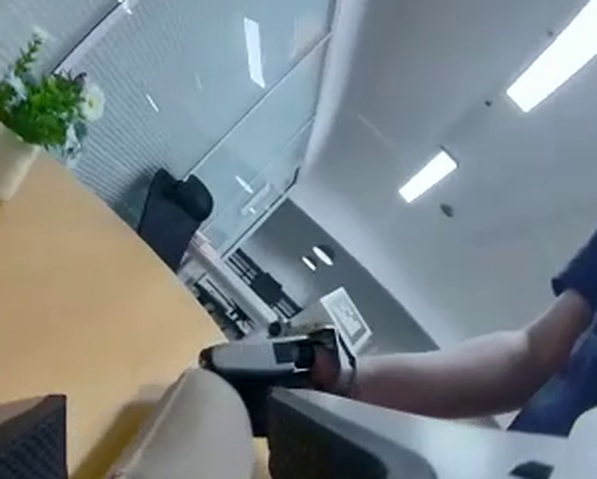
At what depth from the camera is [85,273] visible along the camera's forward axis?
289mm

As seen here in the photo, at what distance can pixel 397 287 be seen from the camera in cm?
498.1

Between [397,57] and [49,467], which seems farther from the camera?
[397,57]

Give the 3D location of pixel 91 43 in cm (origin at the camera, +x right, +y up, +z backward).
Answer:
(-50.1, 55.6, -60.4)

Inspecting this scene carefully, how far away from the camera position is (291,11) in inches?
53.61

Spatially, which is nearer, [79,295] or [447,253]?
[79,295]

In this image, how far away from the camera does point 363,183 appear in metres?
4.42

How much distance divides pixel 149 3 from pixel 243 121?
3.616 feet

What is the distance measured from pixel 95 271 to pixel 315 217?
4730 mm

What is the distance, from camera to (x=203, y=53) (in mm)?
1054

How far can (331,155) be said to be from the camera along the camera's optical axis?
4367 mm

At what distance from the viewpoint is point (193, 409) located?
0.453 ft

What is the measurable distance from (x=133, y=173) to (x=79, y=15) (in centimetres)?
76.2

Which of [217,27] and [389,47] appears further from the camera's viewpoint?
[389,47]

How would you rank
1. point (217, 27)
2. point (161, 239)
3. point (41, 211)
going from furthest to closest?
point (161, 239) → point (217, 27) → point (41, 211)

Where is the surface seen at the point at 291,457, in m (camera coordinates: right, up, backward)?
(0.003, -0.062, -0.078)

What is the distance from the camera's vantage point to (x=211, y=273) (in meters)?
1.74

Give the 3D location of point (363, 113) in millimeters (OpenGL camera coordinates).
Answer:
(804, 1426, -3587)

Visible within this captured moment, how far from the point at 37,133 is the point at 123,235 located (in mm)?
416

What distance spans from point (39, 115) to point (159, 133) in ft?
3.54

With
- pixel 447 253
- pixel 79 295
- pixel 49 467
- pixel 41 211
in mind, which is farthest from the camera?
pixel 447 253

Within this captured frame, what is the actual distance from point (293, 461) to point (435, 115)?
3.65m

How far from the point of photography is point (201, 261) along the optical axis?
1.74 meters
